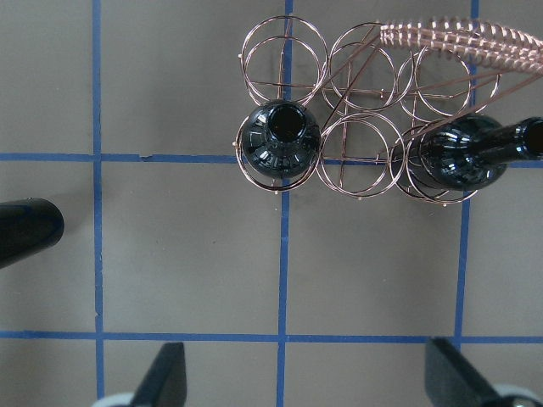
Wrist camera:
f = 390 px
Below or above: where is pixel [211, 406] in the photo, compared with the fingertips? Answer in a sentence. Pixel [211, 406] appears below the fingertips in the photo.
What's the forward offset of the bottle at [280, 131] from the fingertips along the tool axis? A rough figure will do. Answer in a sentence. Along the tool axis, the bottle at [280, 131] sits beyond the tool tip by 10 cm.
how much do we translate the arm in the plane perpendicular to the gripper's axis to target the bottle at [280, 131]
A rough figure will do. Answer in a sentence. To aim the arm at the bottle at [280, 131], jog it 1 cm left and 10 cm up.
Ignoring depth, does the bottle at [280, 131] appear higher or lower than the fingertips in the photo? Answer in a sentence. The bottle at [280, 131] is higher in the photo.
